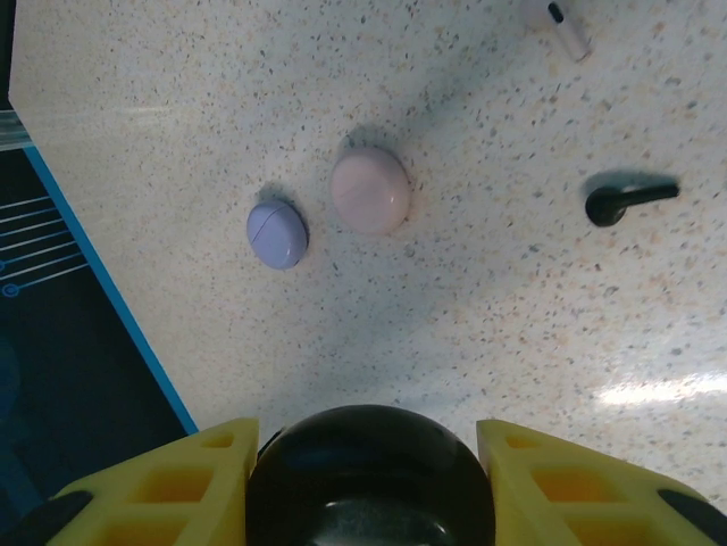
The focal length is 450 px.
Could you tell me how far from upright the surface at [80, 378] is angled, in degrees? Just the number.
1
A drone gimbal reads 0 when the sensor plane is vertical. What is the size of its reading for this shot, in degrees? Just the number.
45
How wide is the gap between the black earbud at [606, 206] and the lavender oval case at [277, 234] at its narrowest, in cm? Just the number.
17.6
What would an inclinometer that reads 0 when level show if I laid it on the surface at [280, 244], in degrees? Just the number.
10
